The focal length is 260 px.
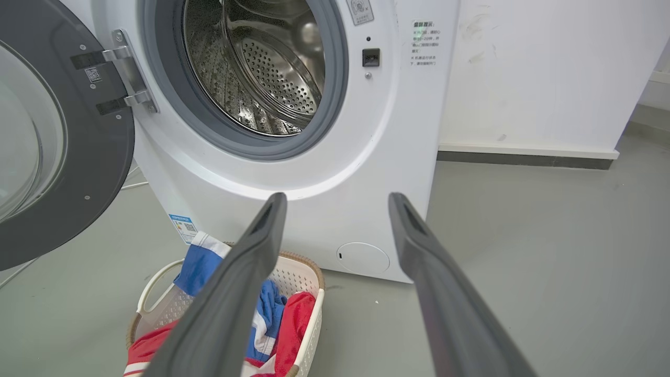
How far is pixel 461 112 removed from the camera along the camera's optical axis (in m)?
0.893

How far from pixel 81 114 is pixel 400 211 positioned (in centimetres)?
53.3

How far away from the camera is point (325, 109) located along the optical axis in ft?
1.301

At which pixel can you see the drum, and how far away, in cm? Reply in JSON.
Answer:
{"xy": [261, 68], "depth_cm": 76.6}

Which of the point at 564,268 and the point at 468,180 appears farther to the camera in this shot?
the point at 468,180

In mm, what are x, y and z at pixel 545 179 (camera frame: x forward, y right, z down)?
(861, 728, -23)

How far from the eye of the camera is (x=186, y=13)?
1.452 feet

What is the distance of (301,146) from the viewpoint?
1.460 ft

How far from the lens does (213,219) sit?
60.9 centimetres

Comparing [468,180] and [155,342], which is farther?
[468,180]

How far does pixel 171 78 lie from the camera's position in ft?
1.473

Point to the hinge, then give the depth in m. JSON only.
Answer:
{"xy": [128, 73], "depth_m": 0.433}

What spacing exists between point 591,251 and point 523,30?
62.7 centimetres

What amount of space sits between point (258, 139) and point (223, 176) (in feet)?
0.381

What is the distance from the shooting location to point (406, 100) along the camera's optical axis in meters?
0.338

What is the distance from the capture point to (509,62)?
0.772m

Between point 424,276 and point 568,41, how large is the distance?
3.283 feet

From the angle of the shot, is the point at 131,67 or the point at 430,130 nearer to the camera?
the point at 430,130

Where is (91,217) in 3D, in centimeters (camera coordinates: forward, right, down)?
(46.5, -44.5, 5.8)
